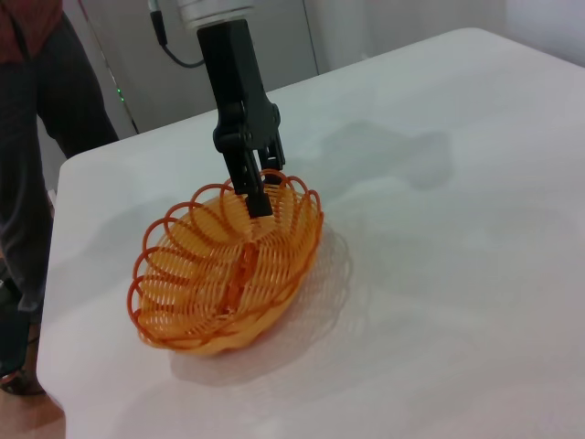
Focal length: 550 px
Input: Say the depth of pixel (82, 363). Answer in inches. Round it.
Output: 16
Input: Pixel (28, 393) — depth in inches? Round it.
Output: 59
Input: Pixel (243, 234) and pixel (238, 351): which one is nearer to the camera?
Output: pixel (238, 351)
